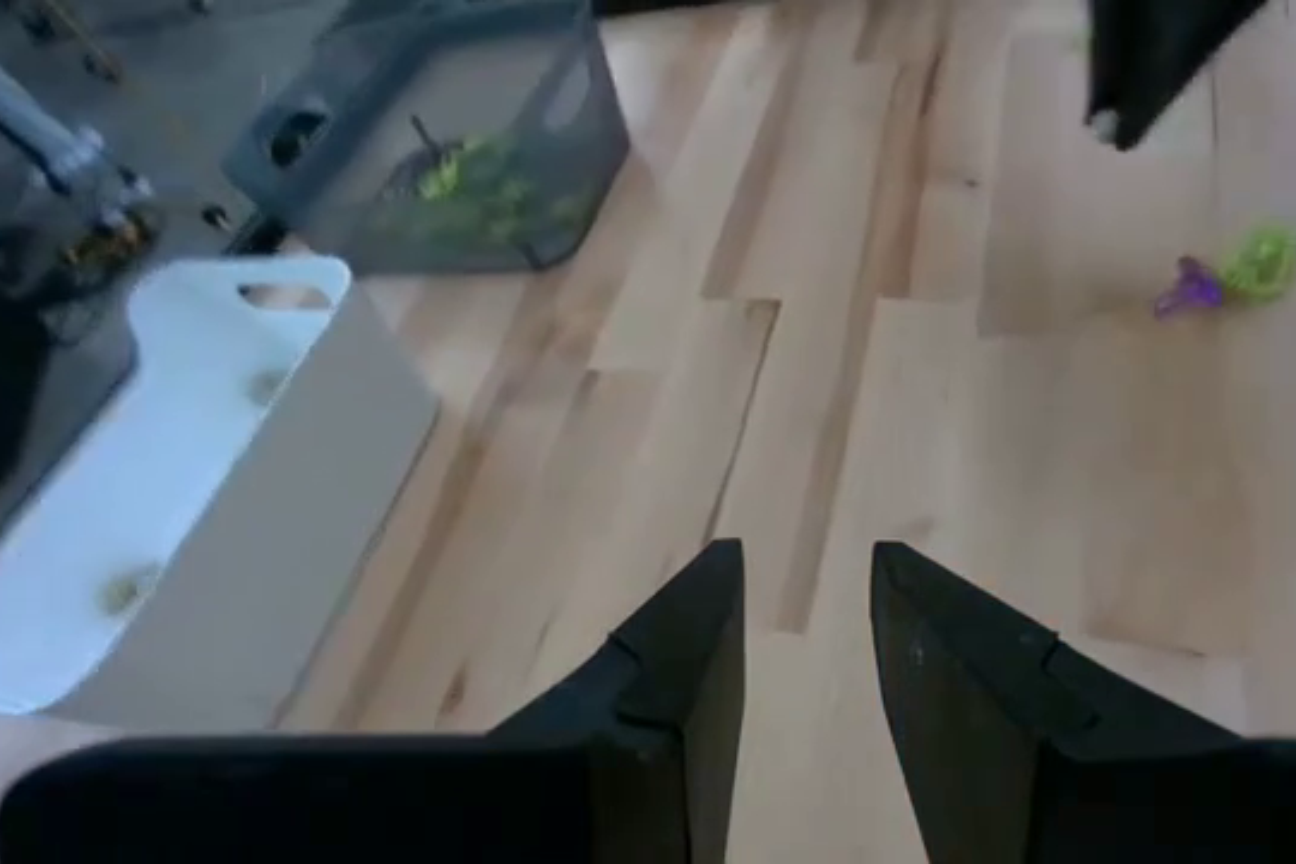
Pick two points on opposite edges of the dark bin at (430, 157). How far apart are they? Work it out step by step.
Actual size ~ 22.3 cm
Edge pixels: (232, 150), (625, 130)
Apparent size = sqrt((625 - 232)**2 + (150 - 130)**2) = 394 px
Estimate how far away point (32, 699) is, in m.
0.23
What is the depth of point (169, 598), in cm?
25.5
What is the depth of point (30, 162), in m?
2.88
